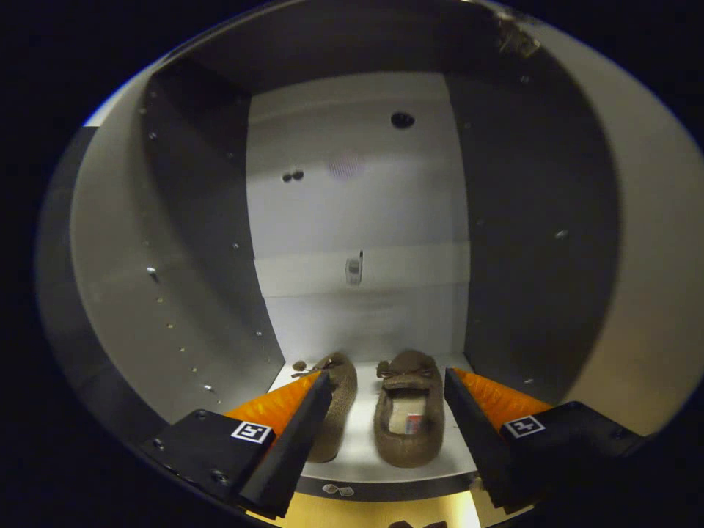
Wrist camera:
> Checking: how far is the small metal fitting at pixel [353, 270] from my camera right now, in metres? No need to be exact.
Somewhere near 0.37 metres.
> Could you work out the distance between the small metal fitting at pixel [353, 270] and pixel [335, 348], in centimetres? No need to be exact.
About 17 centimetres, straight-line.
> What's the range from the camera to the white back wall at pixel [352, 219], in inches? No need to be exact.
The depth is 14 inches.
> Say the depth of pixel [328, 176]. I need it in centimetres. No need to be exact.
Approximately 34 centimetres.
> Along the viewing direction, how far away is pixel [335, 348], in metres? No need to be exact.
Roughly 0.41 metres.
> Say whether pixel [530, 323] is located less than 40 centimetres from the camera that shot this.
yes
